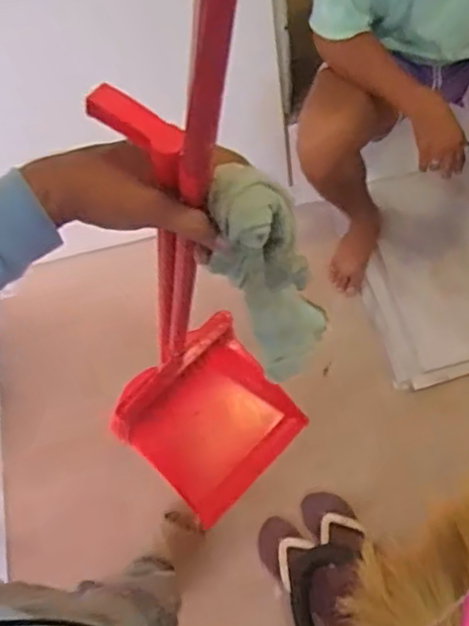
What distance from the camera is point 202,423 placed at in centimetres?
108.7

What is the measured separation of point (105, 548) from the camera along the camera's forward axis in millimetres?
1426

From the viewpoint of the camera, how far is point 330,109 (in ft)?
4.700

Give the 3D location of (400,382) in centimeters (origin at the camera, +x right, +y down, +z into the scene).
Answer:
(42.3, 17.7, 162.6)

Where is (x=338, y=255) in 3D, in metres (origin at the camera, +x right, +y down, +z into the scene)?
(0.287, -0.156, 1.777)

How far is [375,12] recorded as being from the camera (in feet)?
4.512

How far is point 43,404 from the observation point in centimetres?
157.7

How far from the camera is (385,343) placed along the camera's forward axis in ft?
5.531

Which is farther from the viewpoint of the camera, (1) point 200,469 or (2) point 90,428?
(2) point 90,428

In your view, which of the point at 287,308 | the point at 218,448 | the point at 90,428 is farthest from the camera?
the point at 90,428

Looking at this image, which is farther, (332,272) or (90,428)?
(332,272)

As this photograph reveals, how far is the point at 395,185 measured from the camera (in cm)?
181.1

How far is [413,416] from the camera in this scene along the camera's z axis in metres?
1.589

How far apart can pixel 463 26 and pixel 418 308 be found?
26.66 inches

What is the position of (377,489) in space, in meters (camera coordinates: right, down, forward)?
(0.344, 0.425, 1.527)

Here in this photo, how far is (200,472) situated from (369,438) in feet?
2.084

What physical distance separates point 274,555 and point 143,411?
68.3 cm

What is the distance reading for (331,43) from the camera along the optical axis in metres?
1.460

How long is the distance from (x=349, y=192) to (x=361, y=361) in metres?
0.454

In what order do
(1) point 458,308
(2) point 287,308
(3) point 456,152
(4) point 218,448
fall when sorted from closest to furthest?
(2) point 287,308, (4) point 218,448, (3) point 456,152, (1) point 458,308

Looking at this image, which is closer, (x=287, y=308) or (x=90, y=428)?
(x=287, y=308)

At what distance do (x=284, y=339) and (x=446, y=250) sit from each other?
50.92 inches

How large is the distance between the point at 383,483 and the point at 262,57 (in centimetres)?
98.6
